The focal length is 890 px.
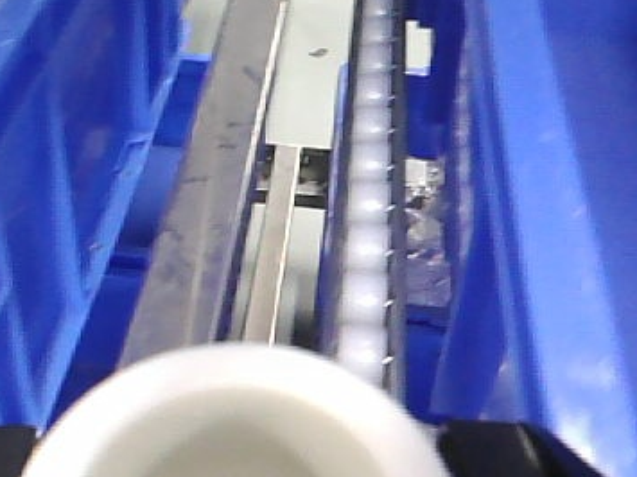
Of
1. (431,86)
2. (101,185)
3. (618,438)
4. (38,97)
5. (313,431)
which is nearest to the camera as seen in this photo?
(313,431)

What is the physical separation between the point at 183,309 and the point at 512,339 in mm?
192

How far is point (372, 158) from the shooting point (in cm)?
52.2

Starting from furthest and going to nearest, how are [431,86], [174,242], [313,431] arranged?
1. [431,86]
2. [174,242]
3. [313,431]

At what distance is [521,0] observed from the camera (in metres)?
0.291

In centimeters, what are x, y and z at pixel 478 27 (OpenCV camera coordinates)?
(4.9, -6.6, 28.5)

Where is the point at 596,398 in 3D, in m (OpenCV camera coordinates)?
(0.051, 0.030, 0.170)

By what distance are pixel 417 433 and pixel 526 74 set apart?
18.0 centimetres

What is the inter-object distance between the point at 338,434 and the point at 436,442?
1.5 cm

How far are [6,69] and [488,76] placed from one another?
5.59 inches

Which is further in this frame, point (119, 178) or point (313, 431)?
point (119, 178)

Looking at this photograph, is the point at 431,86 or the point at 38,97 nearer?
the point at 38,97

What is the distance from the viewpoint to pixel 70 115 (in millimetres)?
378

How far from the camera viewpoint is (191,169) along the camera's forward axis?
44.8 centimetres

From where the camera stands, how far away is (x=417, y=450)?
93mm

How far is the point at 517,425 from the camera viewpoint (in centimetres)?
11.6

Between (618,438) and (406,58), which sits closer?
(618,438)

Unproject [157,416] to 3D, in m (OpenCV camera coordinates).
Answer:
(-0.017, 0.019, 0.094)

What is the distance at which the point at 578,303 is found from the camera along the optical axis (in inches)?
7.43

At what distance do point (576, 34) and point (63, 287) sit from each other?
37.2 cm

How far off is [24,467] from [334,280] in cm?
35.7

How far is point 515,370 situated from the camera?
0.191 metres

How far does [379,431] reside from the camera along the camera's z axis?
9.4 cm
